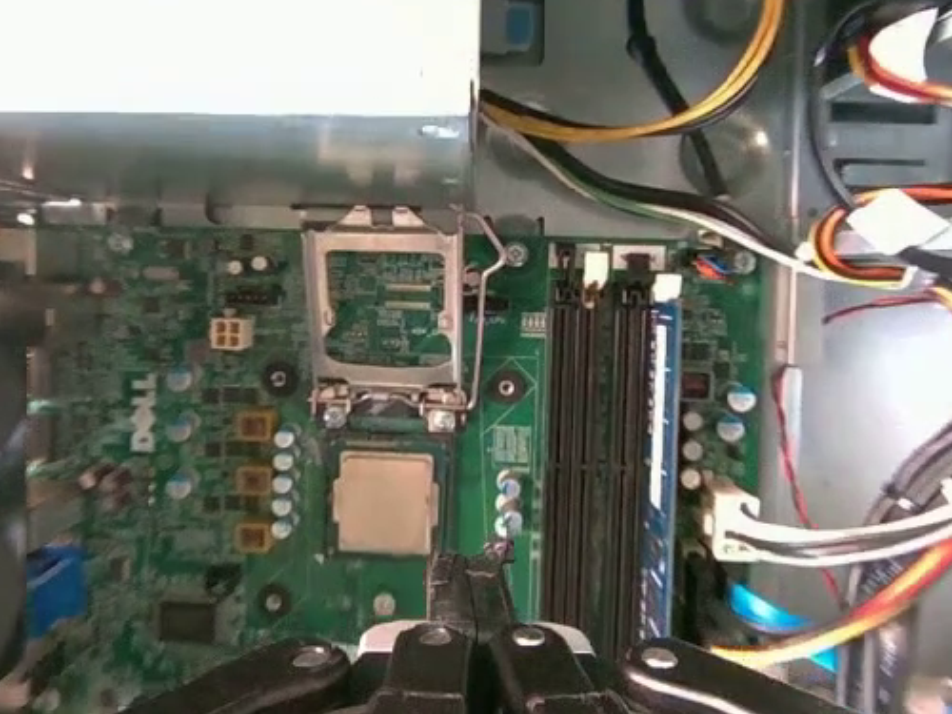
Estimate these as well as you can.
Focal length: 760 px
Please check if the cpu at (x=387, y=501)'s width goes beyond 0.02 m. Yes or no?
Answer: yes
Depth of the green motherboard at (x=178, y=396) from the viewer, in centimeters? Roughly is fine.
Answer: 25 cm from the camera.
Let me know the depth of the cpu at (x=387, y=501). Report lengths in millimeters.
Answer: About 242 mm from the camera.
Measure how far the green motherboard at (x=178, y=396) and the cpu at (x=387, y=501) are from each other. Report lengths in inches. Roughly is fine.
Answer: Around 3 in, point to point.
